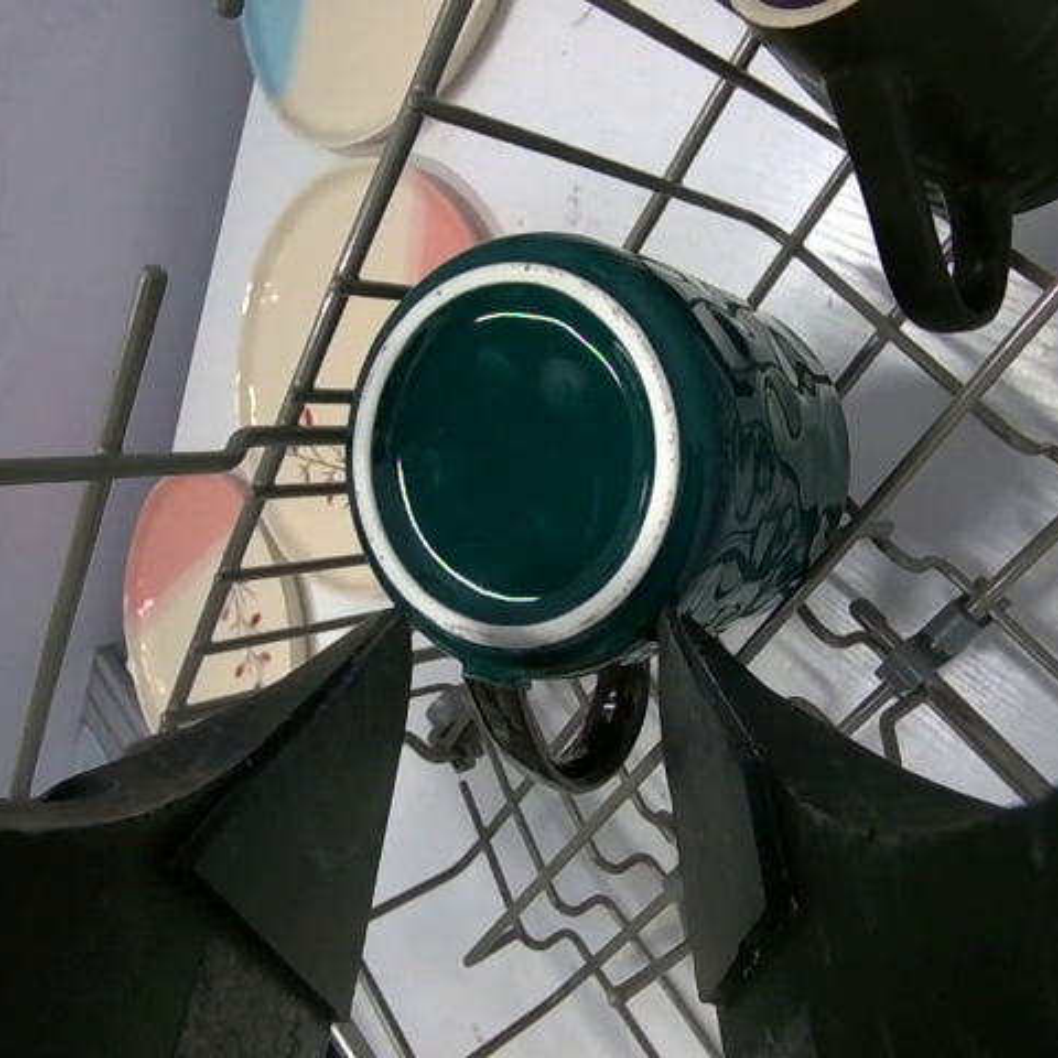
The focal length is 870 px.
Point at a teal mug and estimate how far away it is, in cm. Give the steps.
Location: (569, 455)
Endpoints: (510, 236), (656, 617)
Size in pixels = √((656 − 510)² + (617 − 236)²) = 408 px
Real size ≈ 7.1 cm
Depth = focal length × real size / size in pixels = 870 × 7.1 / 408 = 15.1 cm
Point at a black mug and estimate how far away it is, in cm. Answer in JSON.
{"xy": [1030, 89], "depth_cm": 16.2}
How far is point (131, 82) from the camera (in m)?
0.484
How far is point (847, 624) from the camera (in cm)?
27.1
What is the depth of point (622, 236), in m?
0.327
